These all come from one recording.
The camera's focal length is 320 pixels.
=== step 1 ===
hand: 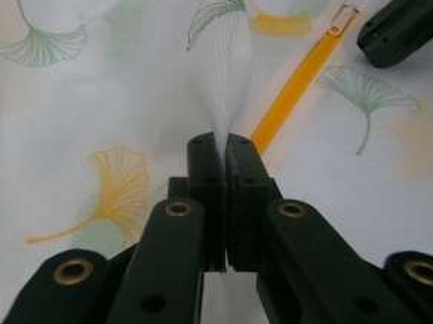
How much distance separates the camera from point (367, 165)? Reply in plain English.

Maybe 16.3 centimetres.

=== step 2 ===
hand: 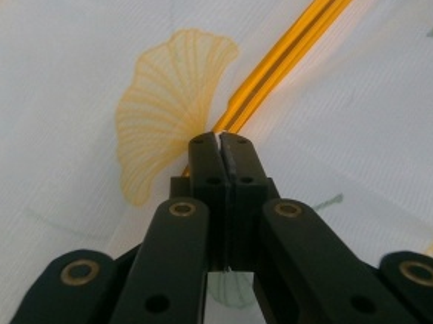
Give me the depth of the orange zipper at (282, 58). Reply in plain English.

I'd say 12.6 centimetres.

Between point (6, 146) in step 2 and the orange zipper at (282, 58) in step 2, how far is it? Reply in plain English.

10.3 centimetres

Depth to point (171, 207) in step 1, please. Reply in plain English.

Around 8.0 centimetres.

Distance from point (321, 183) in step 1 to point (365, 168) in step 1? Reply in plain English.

I get 2.5 centimetres.

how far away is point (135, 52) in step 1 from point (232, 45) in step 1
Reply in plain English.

About 9.5 centimetres, straight-line.

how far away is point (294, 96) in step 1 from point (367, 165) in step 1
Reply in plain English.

Estimated: 5.2 centimetres.

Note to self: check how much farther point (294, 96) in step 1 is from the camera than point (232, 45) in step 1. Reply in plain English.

6.5 centimetres more distance.

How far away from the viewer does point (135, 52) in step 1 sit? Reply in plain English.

Around 19.0 centimetres.

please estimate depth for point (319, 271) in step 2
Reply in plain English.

5.6 centimetres from the camera.

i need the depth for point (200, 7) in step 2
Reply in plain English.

Depth: 12.4 centimetres.

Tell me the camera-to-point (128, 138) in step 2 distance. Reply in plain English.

It's roughly 10.9 centimetres from the lens.

